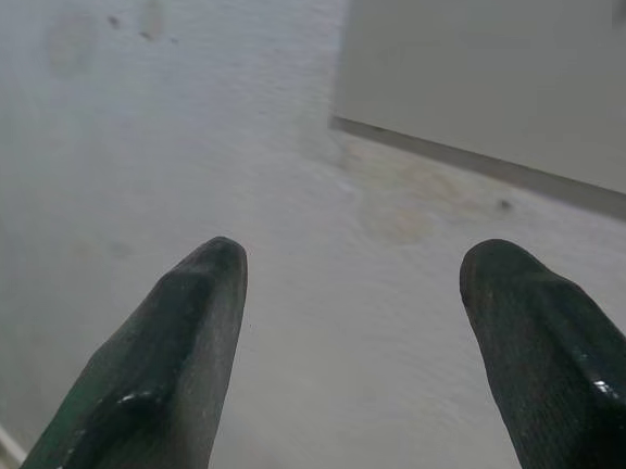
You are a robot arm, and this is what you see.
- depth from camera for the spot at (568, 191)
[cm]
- 16.5 cm
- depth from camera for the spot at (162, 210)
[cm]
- 33.5 cm
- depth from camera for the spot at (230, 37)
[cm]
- 24.2 cm
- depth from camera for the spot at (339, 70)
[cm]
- 20.7 cm
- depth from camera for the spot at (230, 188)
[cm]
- 28.1 cm
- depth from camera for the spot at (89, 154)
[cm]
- 37.5 cm
